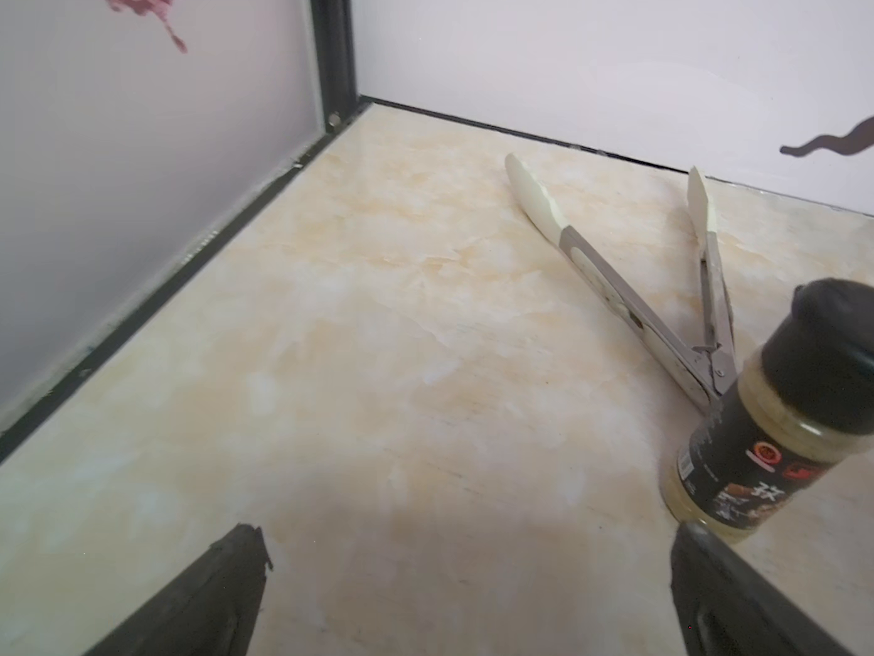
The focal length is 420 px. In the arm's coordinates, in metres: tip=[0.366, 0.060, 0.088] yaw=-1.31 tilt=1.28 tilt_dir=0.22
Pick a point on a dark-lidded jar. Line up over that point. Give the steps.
Dark-lidded jar: at (856, 354)
Spot straight below the gripper: (436, 636)
Offset right in the image ≈ 0.105 m
Offset up in the image ≈ 0.039 m
Image right, in the arm's axes = (cos(yaw), sin(yaw)) = (cos(-1.31), sin(-1.31)) = (0.258, -0.966)
Image up, in the arm's axes = (-sin(yaw), cos(yaw)) = (0.966, 0.258)
Move = offset right · image right + offset up · image up = 0.105 · (0.258, -0.966) + 0.039 · (0.966, 0.258) = (0.065, -0.091) m
New position = tip + move = (0.366, 0.060) + (0.065, -0.091) = (0.431, -0.031) m
Length of the move = √(0.065² + (-0.091)²) = 0.112 m
Lined up before moving (within 0.02 m)? 0.112 ≥ 0.02, so no
